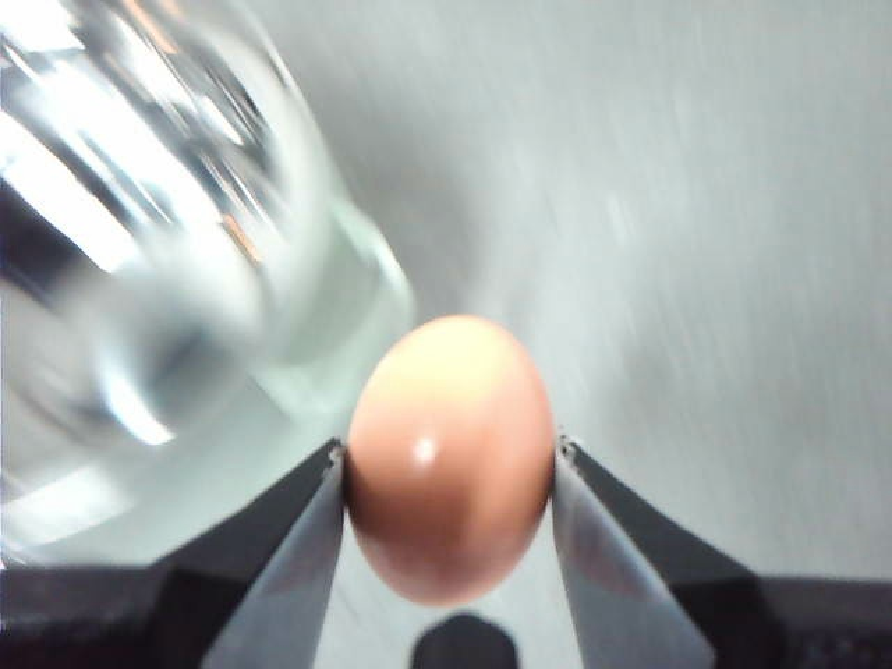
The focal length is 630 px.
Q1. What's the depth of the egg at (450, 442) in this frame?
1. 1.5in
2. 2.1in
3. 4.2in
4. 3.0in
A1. 3

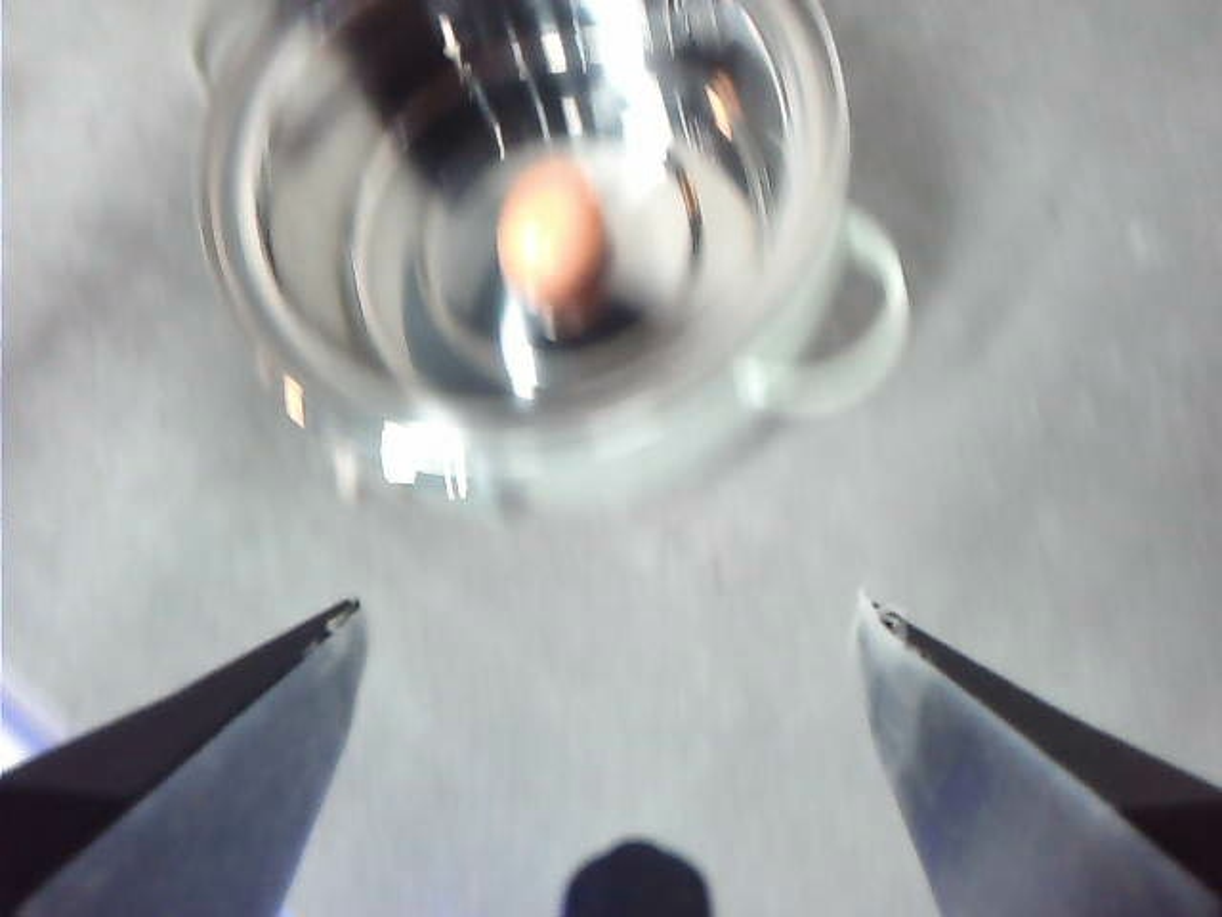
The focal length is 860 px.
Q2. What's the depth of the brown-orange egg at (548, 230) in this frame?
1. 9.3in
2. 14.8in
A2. 2

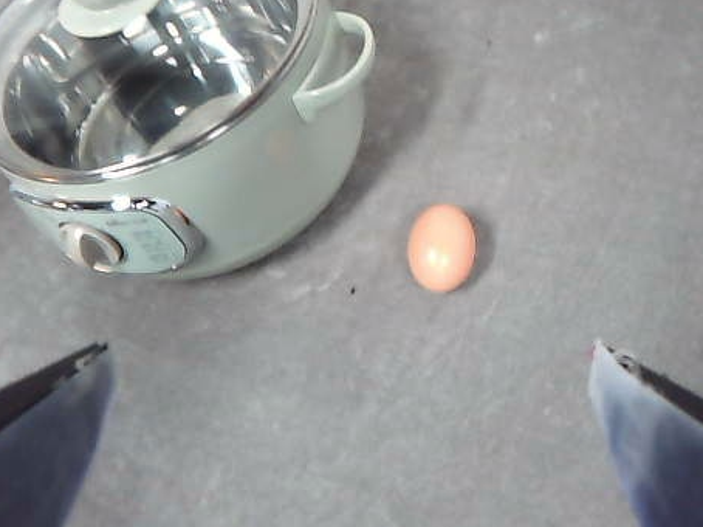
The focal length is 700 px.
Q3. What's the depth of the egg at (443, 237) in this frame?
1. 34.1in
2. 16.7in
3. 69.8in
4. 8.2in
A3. 2

